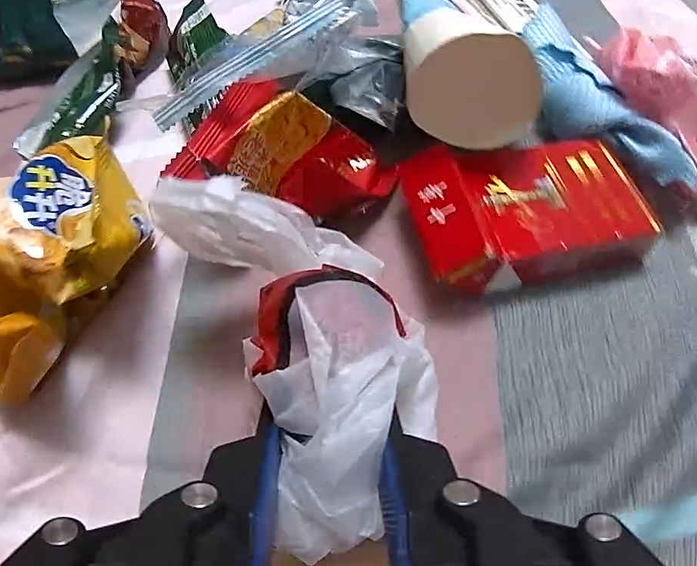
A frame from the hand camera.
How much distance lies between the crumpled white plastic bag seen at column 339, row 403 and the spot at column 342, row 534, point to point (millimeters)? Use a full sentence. Measured in 3D, the distance from the crumpled white plastic bag seen at column 339, row 403 to the spot at column 342, row 534 is 30 mm.
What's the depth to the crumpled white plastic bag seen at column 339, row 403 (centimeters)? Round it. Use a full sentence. The estimated depth of the crumpled white plastic bag seen at column 339, row 403 from the camera is 10 cm.
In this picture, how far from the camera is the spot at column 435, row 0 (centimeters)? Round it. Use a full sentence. Relative to the camera, the spot at column 435, row 0 sits at a depth of 16 cm.
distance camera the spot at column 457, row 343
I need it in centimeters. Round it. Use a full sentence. Along the camera's viewing axis, the spot at column 457, row 343 is 17 cm out.
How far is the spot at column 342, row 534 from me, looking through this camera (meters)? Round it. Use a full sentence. The spot at column 342, row 534 has a depth from the camera of 0.09 m.
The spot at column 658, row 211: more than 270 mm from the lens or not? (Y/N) N
